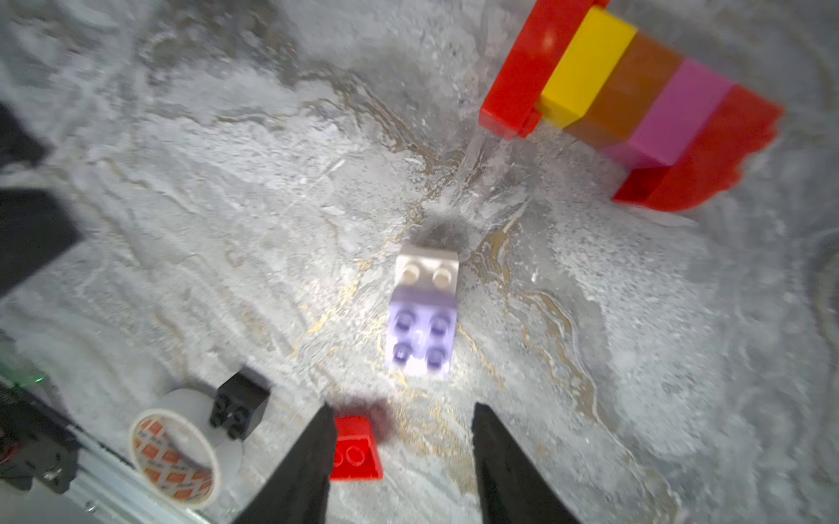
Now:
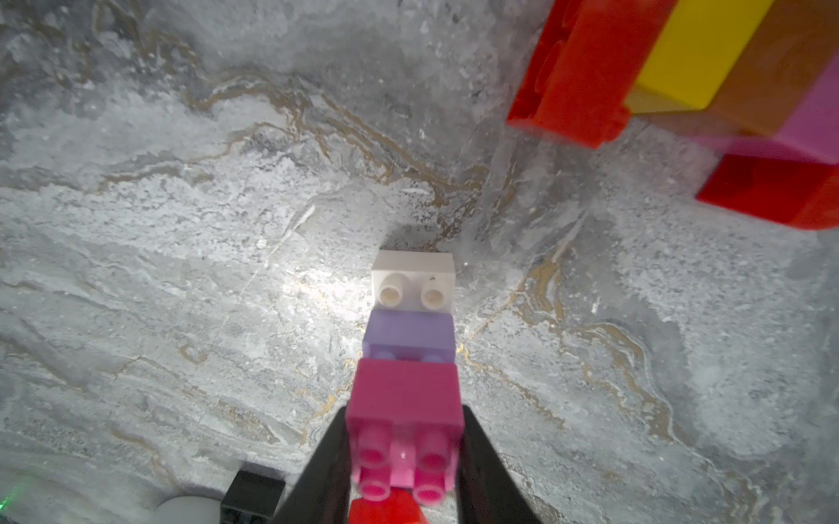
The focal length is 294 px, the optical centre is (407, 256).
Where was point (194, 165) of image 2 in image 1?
[274, 119]
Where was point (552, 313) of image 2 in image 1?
[501, 275]
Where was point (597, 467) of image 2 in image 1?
[530, 436]
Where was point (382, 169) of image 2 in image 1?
[393, 141]
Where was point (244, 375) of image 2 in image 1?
[265, 284]
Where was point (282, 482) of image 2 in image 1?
[267, 393]
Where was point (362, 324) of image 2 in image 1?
[359, 259]
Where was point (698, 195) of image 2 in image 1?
[612, 198]
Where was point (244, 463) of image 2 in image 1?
[243, 366]
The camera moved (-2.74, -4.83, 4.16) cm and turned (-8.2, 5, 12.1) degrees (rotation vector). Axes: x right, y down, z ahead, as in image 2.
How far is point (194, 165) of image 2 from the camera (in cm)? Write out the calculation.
Match in image 1: (274, 119)
Lens distortion: small, but non-square pixels can throw off triangulation
Depth by eye ~ 11.9 cm
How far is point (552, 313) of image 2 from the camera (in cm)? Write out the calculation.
Match in image 1: (501, 275)
Lens distortion: small
With the camera's turn undone = (501, 275) rotated by (8.2, -5, -12.1) degrees = (471, 216)
Parallax in y = 216 - 313 = -97 px
Pixels from centre = 216 - 256 = -40 px
Depth = (focal length * move down - pixels from centre * move ahead) / parallax = (294 * (-4.83) - (-40) * 4.16) / (-97) = (-1420.02 - (-166.4)) / (-97) = -1253.62 / (-97) = 12.9 cm
